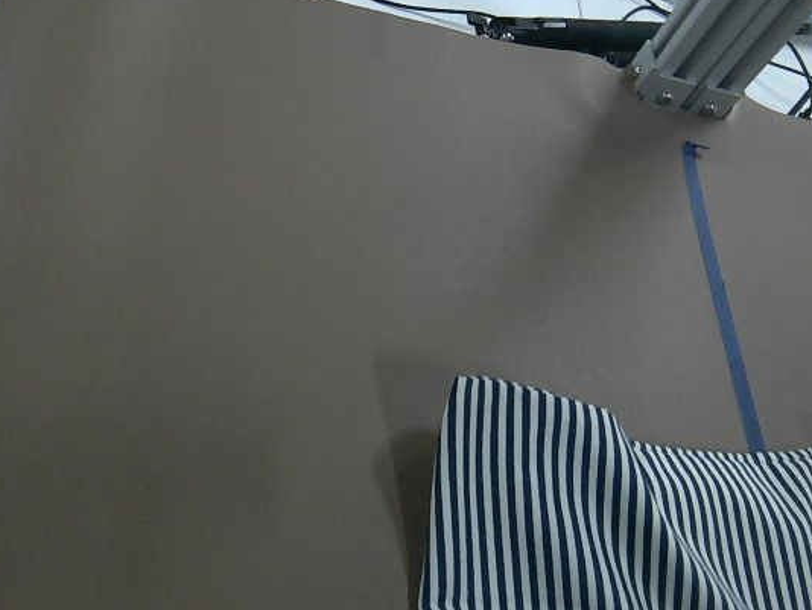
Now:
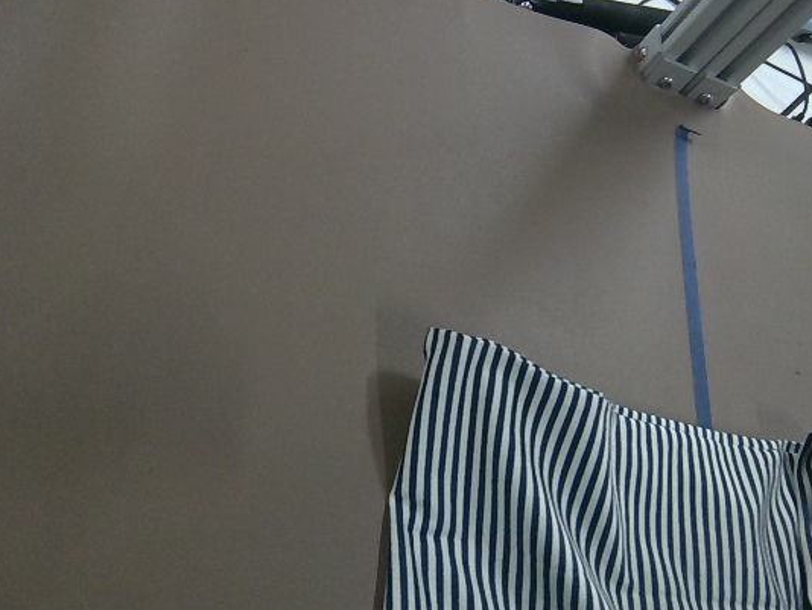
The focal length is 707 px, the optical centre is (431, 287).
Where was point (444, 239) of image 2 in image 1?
[452, 298]
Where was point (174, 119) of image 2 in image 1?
[151, 209]
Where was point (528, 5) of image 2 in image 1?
[509, 36]
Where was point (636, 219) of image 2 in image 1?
[653, 248]
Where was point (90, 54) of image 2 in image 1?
[57, 152]
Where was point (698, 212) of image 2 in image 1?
[718, 230]
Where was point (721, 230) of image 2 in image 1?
[745, 246]
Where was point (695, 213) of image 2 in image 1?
[715, 232]
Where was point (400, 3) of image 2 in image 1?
[377, 55]
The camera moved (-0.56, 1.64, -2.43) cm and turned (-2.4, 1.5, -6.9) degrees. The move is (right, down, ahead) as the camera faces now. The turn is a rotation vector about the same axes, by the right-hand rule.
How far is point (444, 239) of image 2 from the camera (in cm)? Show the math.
Same point in image 1: (452, 298)
Lens distortion: small
Corrected for the turn = (452, 298) rotated by (2.4, -1.5, 6.9) degrees = (434, 270)
Disparity in y = 270 - 239 = 31 px
Pixels from centre = 270 - 287 = -17 px
Depth = (focal length * move down - pixels from centre * move ahead) / disparity = (707 * 1.64 - (-17) * (-2.43)) / 31 = (1159.48 - 41.31) / 31 = 1118.17 / 31 = 36.1 cm
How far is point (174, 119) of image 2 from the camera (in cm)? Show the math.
Same point in image 1: (151, 209)
Lens distortion: small
Corrected for the turn = (151, 209) rotated by (2.4, -1.5, 6.9) degrees = (141, 143)
Disparity in x = 141 - 174 = -33 px
Pixels from centre = 141 - 431 = -290 px
Depth = (focal length * move right - pixels from centre * move ahead) / disparity = (707 * (-0.56) - (-290) * (-2.43)) / (-33) = (-395.92 - 704.7) / (-33) = -1100.62 / (-33) = 33.4 cm
